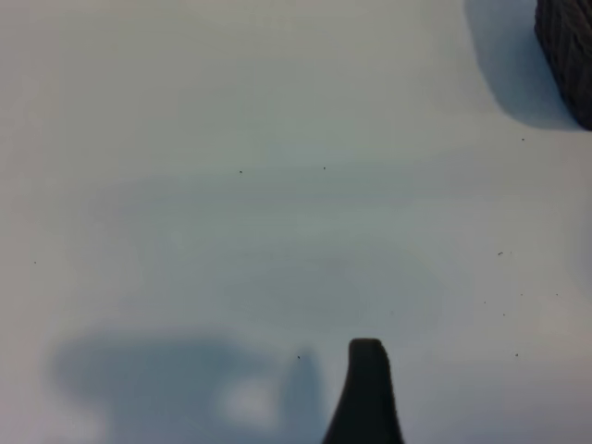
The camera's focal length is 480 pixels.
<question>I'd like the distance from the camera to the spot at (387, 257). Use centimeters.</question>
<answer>21.2 cm</answer>
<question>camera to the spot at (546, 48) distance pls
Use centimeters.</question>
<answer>25.8 cm</answer>
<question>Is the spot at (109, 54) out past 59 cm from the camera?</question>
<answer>nope</answer>
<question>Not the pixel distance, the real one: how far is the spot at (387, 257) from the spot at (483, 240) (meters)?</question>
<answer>0.044 m</answer>
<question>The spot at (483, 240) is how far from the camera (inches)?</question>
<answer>8.4 in</answer>
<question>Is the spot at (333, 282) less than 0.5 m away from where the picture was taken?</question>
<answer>yep</answer>
